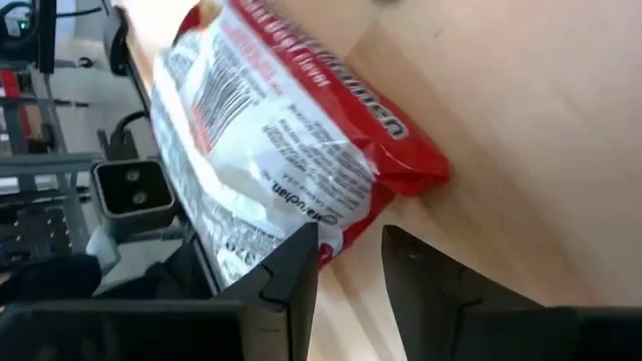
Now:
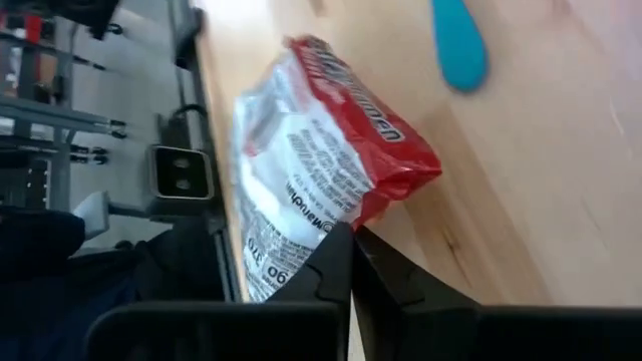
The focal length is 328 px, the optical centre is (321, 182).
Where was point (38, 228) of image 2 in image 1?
[52, 275]
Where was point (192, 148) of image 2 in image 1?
[140, 158]
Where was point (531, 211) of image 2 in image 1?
[503, 120]
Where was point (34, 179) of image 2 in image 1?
[55, 228]
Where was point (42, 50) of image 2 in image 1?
[24, 103]
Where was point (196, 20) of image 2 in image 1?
[120, 20]
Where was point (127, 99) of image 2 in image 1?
hidden
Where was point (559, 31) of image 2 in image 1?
out of view
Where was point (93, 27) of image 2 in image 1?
[36, 62]
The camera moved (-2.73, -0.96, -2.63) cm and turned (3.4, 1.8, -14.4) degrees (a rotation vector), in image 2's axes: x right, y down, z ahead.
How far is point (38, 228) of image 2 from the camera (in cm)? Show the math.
In image 1: (52, 275)
Lens distortion: small
Without the rotation = (52, 275) rotated by (-3.4, -1.8, 14.4) degrees = (13, 224)
Parallax in x = 13 − 38 = -25 px
Pixels from centre = 13 − 321 = -308 px
Depth = (focal length × move right − pixels from centre × move ahead) / parallax = (328 × (-2.73) − (-308) × (-2.63)) / (-25) = (-895.44 − 810.04) / (-25) = -1705.48 / (-25) = 68.2 cm
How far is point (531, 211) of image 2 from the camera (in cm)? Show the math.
In image 1: (503, 120)
Lens distortion: small
Without the rotation = (503, 120) rotated by (-3.4, -1.8, 14.4) degrees = (496, 185)
Parallax in x = 496 − 531 = -35 px
Pixels from centre = 496 − 321 = 175 px
Depth = (focal length × move right − pixels from centre × move ahead) / parallax = (328 × (-2.73) − 175 × (-2.63)) / (-35) = (-895.44 − (-460.25)) / (-35) = -435.19 / (-35) = 12.4 cm
